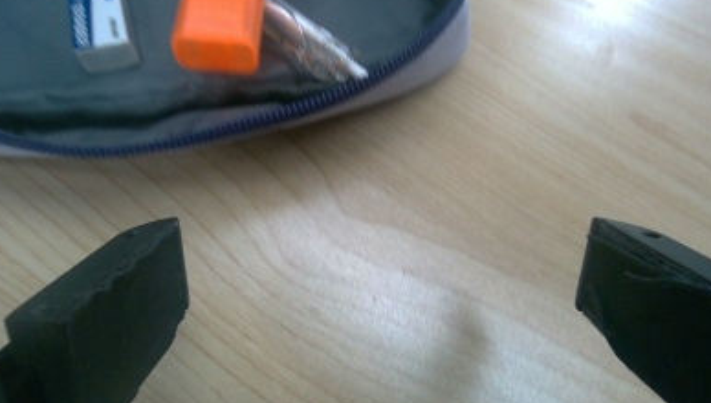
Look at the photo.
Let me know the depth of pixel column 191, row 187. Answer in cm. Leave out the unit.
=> 13.2
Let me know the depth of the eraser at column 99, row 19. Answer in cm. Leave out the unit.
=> 13.6
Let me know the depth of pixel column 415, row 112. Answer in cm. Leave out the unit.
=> 15.6
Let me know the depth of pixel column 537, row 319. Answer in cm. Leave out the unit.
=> 12.6
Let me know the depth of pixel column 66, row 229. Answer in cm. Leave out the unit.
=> 12.2
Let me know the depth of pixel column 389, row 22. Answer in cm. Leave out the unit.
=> 15.4
